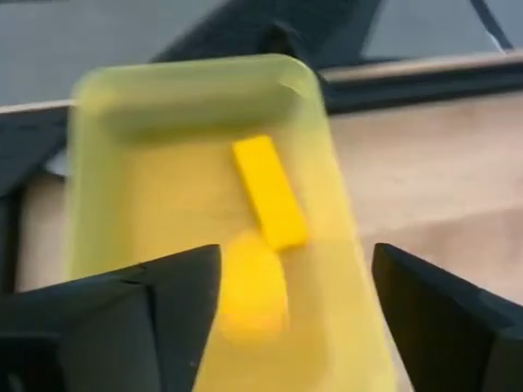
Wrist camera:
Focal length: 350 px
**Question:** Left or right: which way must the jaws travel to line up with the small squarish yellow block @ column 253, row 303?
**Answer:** left

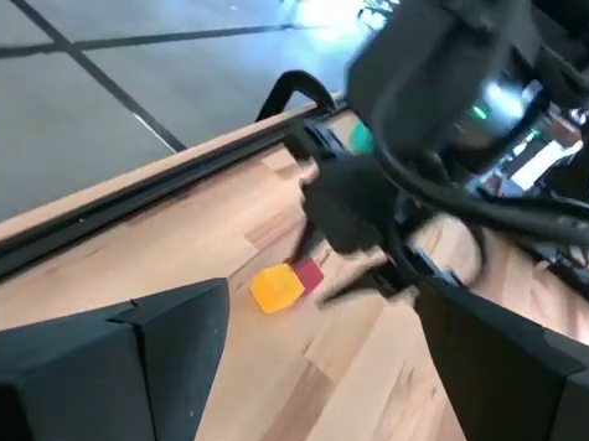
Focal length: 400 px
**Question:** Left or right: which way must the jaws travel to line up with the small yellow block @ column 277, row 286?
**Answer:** left

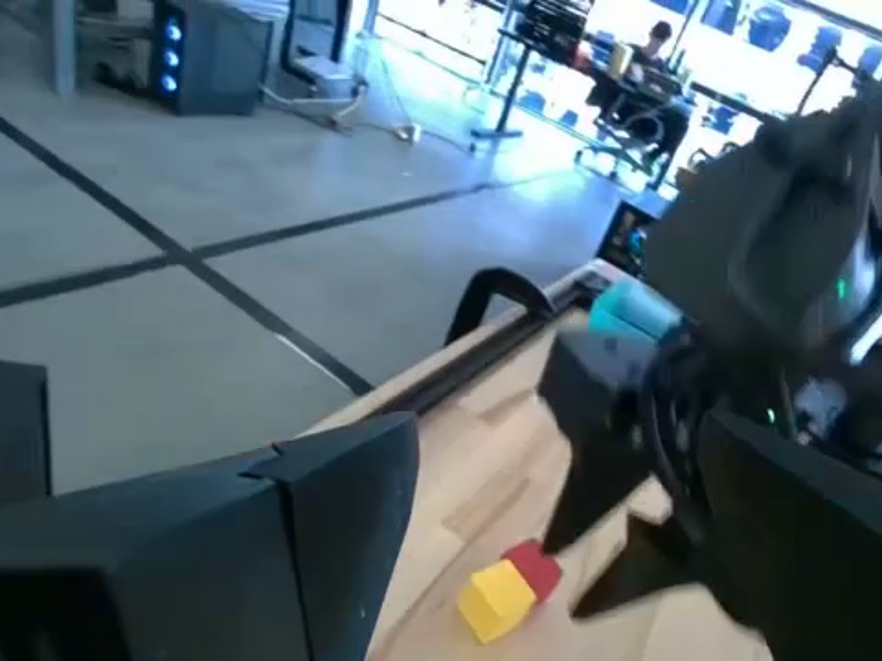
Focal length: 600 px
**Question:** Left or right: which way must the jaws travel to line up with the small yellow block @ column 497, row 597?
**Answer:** left

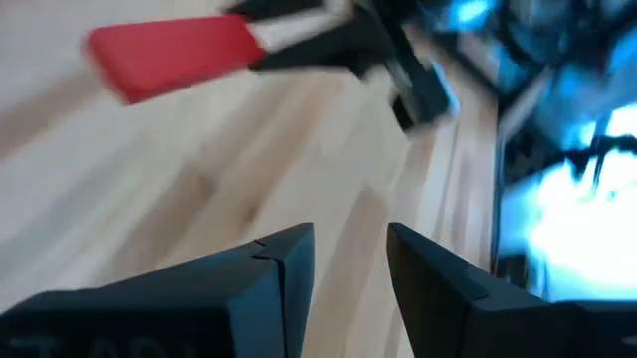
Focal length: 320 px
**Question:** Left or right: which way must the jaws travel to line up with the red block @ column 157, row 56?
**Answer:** left

